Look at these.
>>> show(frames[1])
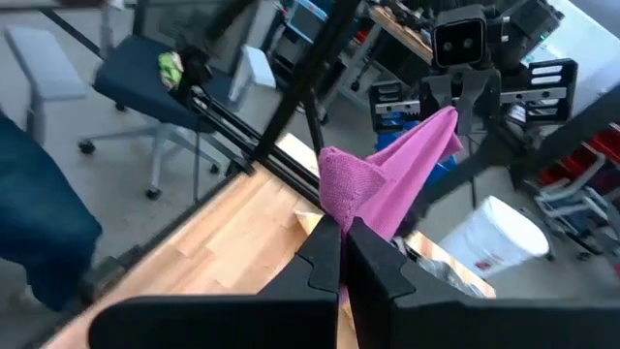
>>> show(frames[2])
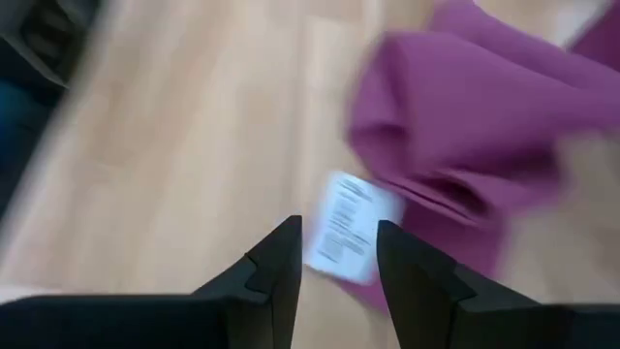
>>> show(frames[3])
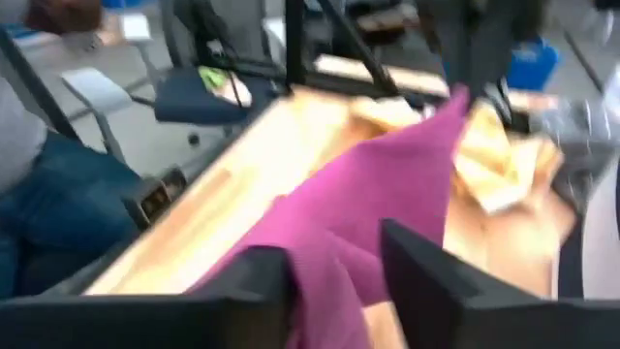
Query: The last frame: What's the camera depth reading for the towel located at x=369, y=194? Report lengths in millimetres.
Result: 143 millimeters
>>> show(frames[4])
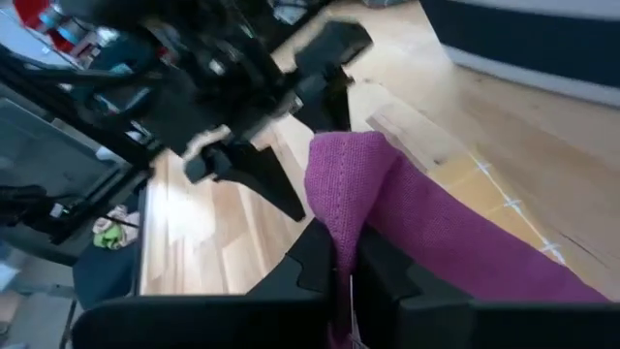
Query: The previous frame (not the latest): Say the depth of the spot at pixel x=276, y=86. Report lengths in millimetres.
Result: 700 millimeters
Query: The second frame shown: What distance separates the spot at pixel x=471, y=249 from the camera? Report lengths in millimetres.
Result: 176 millimeters
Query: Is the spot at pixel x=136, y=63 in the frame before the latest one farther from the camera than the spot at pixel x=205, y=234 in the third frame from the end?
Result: yes
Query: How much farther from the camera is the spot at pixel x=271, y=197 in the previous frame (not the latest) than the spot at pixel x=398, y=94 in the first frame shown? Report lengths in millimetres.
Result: 99 millimeters
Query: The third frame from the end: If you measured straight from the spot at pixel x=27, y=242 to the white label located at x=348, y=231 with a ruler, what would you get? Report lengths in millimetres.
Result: 161 millimeters
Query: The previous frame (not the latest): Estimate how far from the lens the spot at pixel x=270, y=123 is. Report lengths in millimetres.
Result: 600 millimeters
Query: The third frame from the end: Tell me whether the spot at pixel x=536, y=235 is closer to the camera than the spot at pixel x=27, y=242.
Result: no
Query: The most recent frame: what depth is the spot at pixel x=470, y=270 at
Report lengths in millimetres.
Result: 113 millimeters
